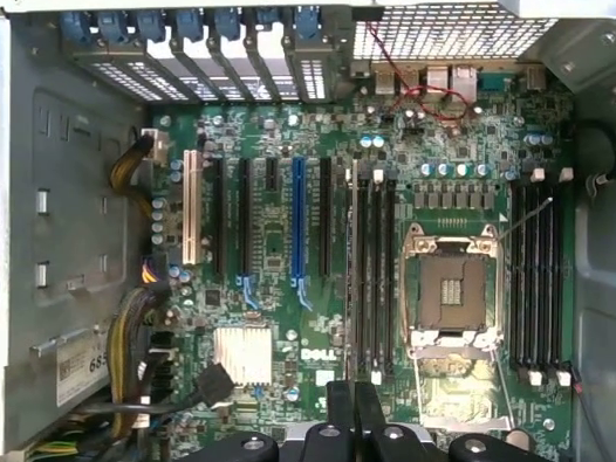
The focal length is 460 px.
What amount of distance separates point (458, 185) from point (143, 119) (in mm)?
249

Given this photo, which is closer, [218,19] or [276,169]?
[218,19]

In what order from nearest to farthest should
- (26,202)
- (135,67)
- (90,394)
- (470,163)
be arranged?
(26,202), (135,67), (90,394), (470,163)

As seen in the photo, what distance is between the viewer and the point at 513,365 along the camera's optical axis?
1.119 ft

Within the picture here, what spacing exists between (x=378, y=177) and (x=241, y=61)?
128mm

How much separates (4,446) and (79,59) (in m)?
0.20

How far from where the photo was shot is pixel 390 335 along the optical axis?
349 mm

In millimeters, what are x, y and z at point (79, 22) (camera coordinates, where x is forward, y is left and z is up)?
(235, 118, 108)

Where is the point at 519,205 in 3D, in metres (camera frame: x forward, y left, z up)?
(0.343, -0.159, 0.019)

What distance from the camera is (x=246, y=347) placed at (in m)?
0.35

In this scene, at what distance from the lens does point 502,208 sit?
346mm

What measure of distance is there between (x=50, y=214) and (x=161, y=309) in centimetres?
13.1

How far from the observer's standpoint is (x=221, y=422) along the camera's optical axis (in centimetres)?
36.3

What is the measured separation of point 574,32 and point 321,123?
0.576 ft

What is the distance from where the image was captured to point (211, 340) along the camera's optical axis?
1.189ft

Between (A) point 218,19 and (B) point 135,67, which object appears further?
(B) point 135,67

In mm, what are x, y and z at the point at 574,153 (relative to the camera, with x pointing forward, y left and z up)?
(342, -201, 59)

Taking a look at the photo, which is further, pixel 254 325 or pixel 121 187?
pixel 254 325

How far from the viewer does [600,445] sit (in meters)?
0.31

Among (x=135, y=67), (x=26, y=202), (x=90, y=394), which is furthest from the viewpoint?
(x=90, y=394)

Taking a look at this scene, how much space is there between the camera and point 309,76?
0.29 metres

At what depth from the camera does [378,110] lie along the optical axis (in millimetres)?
350

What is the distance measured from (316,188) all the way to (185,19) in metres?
0.16
